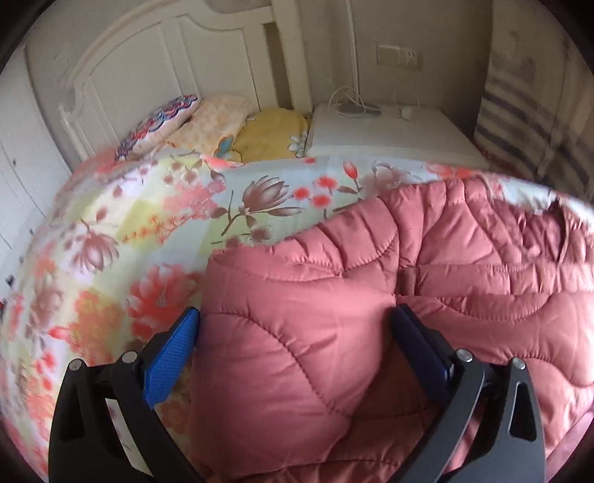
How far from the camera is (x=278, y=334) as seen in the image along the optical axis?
88 millimetres

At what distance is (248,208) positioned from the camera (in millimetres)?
211

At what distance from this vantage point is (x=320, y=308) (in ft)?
0.32

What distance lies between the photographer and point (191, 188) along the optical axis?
243 mm

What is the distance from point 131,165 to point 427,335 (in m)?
0.35

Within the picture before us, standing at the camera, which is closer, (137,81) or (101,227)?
(101,227)

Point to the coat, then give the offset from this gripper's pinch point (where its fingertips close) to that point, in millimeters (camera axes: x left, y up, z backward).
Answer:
(297,334), offset (-1, -2, 42)

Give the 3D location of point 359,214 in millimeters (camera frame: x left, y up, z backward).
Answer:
(-40, 20, -141)

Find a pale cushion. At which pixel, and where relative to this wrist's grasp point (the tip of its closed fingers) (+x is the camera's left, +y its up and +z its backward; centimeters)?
(215, 126), offset (24.2, 39.4, -47.1)

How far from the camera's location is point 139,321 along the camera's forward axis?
0.497 ft

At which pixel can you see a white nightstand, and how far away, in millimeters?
(390, 138), 538 millimeters

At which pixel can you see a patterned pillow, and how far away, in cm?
(160,123), 53.5 cm

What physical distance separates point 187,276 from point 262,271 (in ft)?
0.34

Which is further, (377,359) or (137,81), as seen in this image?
(137,81)

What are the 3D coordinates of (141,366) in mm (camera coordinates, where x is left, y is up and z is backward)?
(56, -44, -61)

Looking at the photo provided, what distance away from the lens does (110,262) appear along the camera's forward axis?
0.17m

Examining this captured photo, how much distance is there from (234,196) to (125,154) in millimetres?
616

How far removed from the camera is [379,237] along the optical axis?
131mm

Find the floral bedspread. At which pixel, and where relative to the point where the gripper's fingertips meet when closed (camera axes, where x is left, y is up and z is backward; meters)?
[123,238], offset (0.180, 0.042, -0.059)

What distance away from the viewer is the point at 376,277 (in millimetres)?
118

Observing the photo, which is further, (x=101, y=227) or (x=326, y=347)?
(x=101, y=227)

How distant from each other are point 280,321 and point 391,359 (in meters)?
0.06
